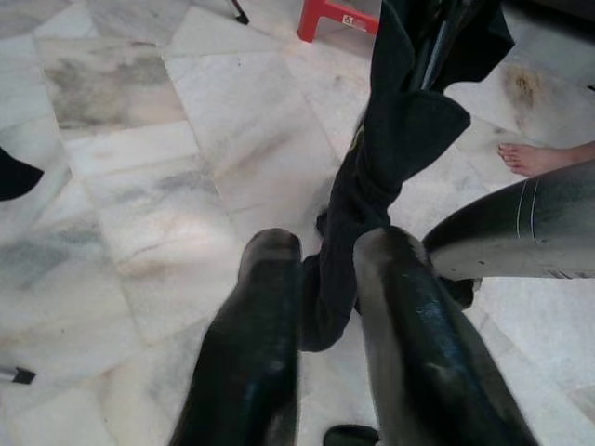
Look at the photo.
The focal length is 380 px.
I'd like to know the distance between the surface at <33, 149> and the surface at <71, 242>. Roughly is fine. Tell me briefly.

Roughly 0.28 meters in a straight line.

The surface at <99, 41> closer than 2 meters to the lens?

Yes.

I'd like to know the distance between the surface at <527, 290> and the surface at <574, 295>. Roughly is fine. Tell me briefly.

Somewhere around 0.12 meters.

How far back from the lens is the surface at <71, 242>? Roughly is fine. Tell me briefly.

0.83 meters.

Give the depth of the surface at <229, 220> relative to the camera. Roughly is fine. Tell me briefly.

I'd estimate 0.88 meters.

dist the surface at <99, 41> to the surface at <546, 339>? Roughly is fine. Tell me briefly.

Close to 1.39 meters.

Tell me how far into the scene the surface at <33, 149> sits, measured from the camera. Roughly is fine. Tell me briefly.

Roughly 0.91 meters from the viewpoint.

